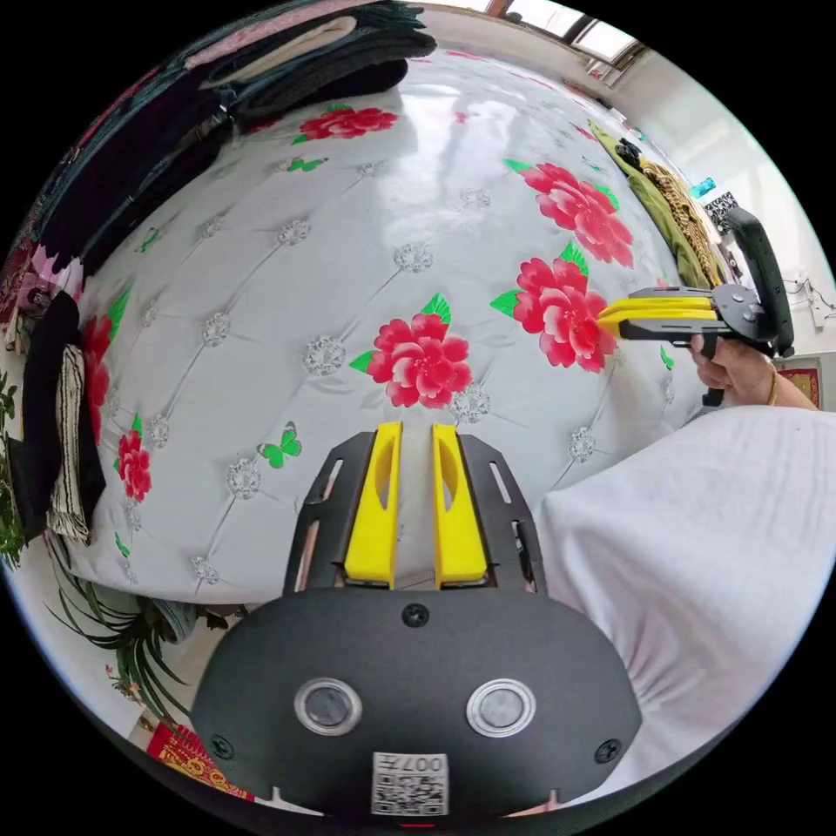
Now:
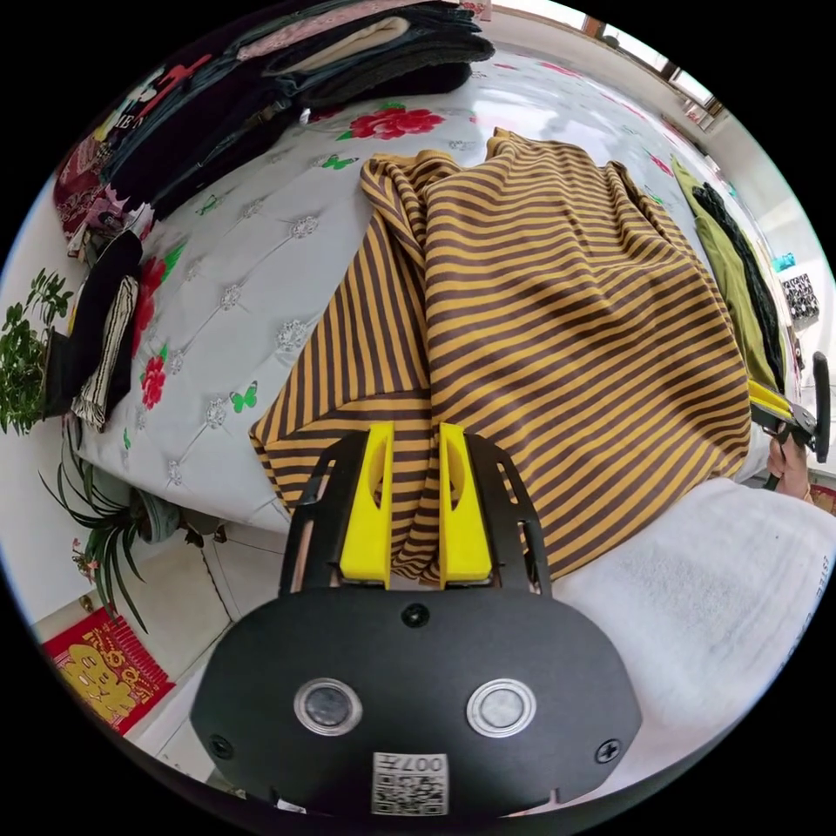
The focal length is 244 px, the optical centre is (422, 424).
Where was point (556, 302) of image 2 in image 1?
moved
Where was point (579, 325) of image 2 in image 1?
moved
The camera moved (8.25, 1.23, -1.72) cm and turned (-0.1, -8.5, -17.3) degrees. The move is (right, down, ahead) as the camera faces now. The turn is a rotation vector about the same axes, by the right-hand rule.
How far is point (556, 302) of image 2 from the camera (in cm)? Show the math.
In image 1: it moved, so can't triangulate
Depth ~ 14.6 cm
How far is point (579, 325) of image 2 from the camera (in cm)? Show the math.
In image 1: it moved, so can't triangulate
Depth ~ 14.7 cm
